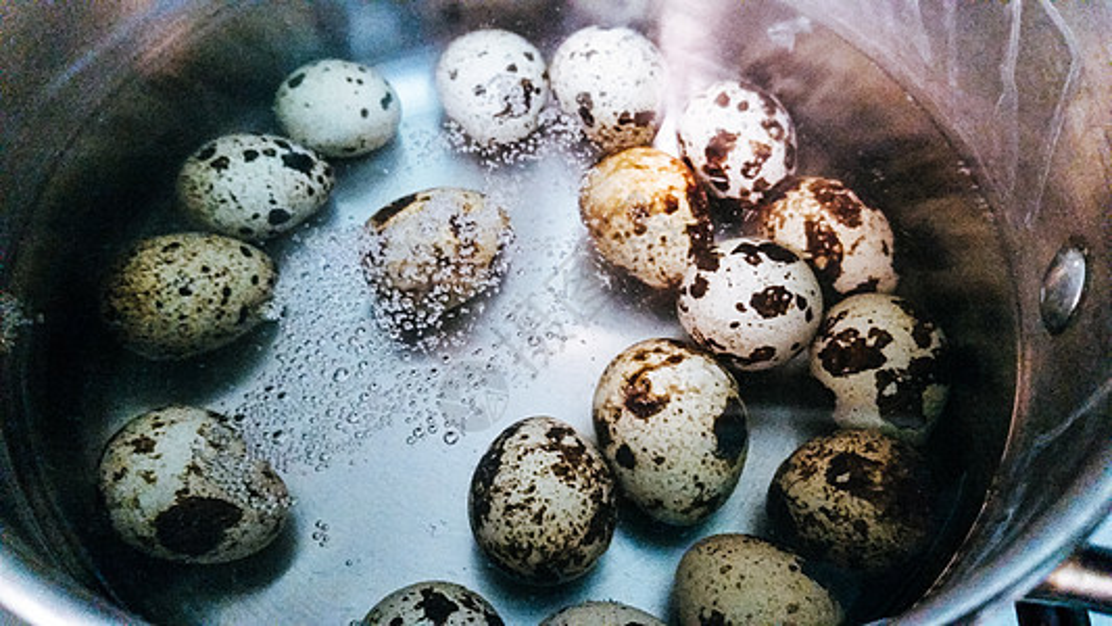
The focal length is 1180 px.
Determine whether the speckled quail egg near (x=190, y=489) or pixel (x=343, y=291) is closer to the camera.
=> the speckled quail egg near (x=190, y=489)
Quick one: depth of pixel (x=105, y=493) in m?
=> approximately 0.199 m
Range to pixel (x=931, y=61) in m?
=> approximately 0.223 m
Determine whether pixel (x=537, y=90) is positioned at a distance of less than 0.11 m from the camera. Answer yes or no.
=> no
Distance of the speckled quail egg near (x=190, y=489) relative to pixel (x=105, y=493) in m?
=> approximately 0.015 m
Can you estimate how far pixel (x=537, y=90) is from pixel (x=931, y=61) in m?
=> approximately 0.079 m
